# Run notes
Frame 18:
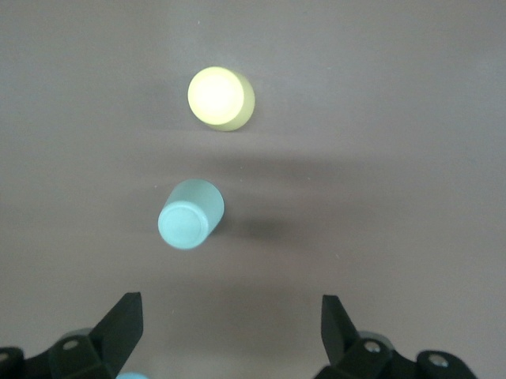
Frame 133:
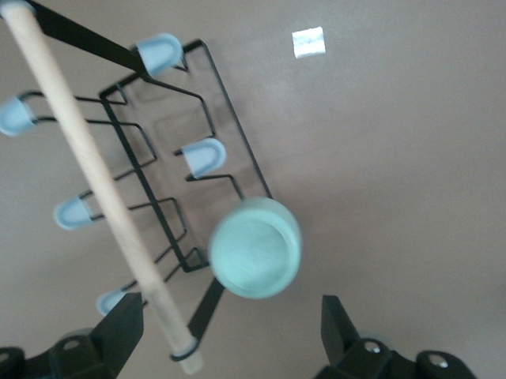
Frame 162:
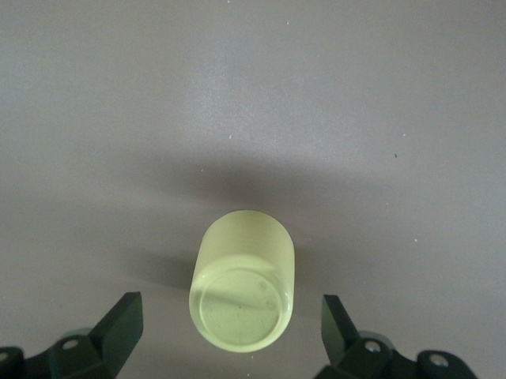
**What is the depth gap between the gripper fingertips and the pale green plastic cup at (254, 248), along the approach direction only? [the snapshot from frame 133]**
0.042 meters

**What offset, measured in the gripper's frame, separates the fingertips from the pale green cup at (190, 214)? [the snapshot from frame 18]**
Left 0.058 meters, up 0.014 meters and forward 0.172 meters

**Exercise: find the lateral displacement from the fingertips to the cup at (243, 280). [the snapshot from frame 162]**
Right 0.005 meters

